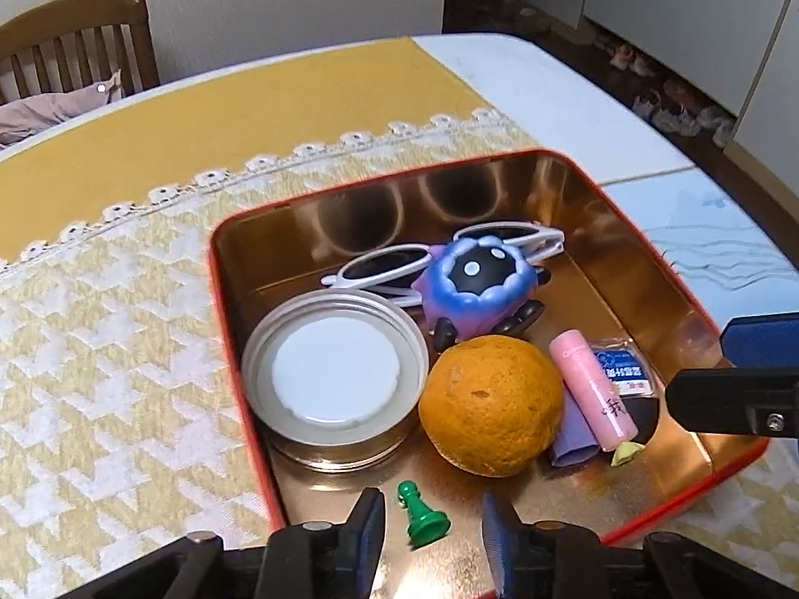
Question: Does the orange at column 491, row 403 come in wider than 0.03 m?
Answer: yes

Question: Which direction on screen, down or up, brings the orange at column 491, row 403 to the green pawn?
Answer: down

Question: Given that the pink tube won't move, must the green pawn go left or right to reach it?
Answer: right

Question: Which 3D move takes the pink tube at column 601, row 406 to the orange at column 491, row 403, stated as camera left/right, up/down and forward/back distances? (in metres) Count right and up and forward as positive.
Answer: [-0.048, 0.003, -0.029]

